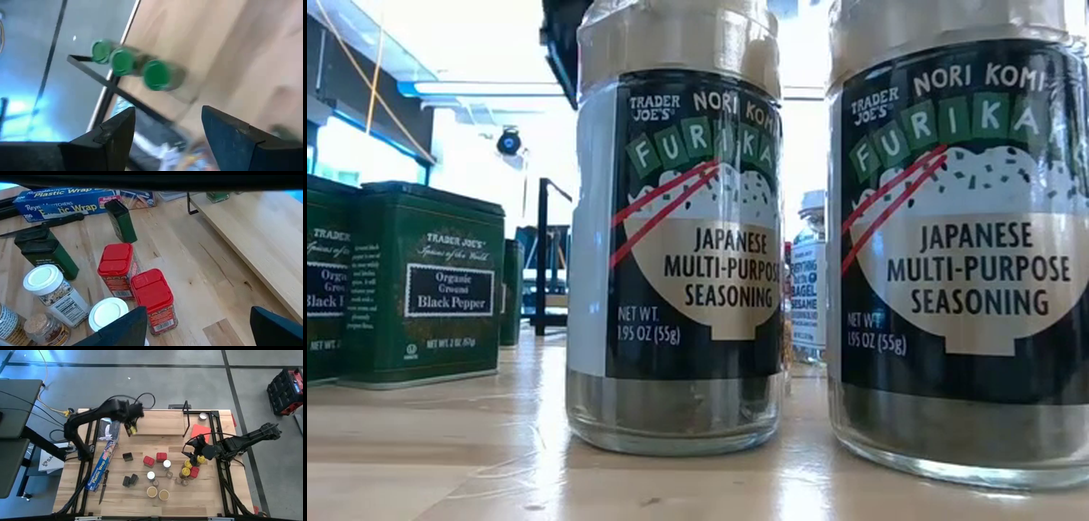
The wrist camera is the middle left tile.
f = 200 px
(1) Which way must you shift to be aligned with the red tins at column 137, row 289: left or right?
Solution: left
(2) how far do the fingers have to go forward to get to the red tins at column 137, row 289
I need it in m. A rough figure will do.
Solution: Around 0.15 m forward.
